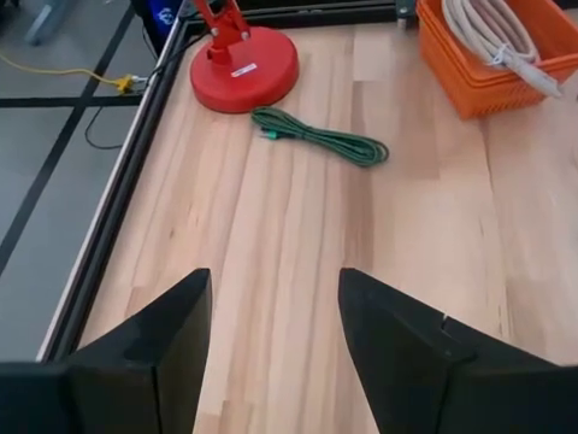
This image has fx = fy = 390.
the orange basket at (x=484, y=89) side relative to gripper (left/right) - right
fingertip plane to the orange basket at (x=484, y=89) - 12 inches
